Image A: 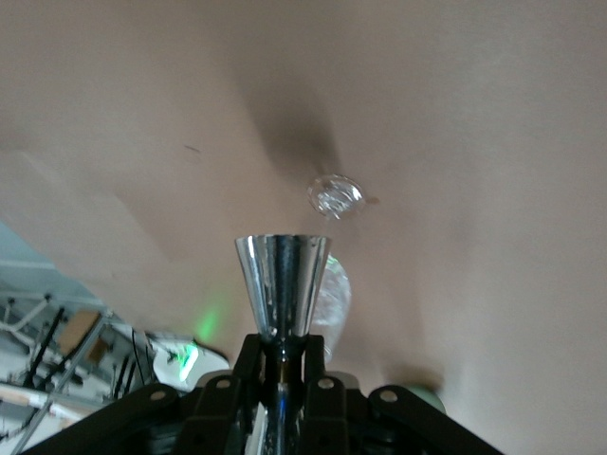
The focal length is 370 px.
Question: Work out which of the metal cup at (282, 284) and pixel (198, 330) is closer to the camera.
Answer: the metal cup at (282, 284)

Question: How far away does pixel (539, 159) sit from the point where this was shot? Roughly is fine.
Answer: 349 millimeters

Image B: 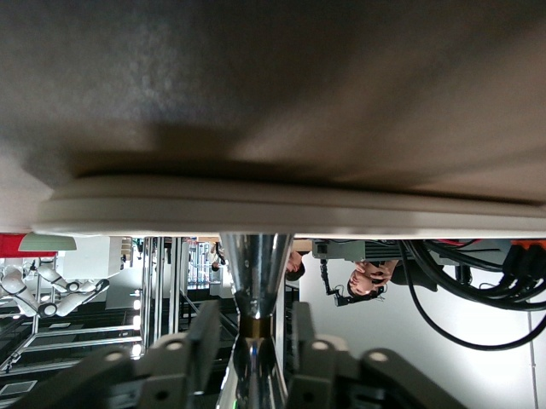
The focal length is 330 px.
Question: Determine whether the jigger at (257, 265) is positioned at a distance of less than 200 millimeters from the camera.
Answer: yes

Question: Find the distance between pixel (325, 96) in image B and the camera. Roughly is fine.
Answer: 53 millimeters

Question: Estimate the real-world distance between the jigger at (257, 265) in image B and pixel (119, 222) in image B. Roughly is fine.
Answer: 44 millimeters

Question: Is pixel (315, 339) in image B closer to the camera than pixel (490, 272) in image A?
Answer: yes

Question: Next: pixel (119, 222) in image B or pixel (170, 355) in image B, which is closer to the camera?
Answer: pixel (119, 222) in image B

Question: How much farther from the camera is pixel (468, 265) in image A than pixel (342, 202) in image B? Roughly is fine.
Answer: 392 millimeters

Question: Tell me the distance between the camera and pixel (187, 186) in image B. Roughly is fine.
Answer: 76 millimeters

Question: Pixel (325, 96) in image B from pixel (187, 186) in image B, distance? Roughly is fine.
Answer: 39 millimeters

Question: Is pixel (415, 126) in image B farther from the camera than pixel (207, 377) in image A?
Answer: no

